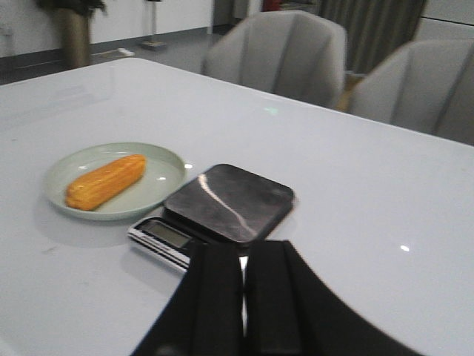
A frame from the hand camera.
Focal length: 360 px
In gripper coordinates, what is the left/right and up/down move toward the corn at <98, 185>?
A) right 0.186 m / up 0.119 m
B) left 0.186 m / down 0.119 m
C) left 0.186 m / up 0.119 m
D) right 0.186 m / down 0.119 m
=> B
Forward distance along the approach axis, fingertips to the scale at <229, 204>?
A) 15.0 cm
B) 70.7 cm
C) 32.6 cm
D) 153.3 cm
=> C
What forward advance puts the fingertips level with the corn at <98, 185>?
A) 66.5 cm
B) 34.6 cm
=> B
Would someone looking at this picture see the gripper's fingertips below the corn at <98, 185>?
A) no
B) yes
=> B
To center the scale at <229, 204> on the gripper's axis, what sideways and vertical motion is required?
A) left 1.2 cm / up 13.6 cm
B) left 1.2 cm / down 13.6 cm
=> B
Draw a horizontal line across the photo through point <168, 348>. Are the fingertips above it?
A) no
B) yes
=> B
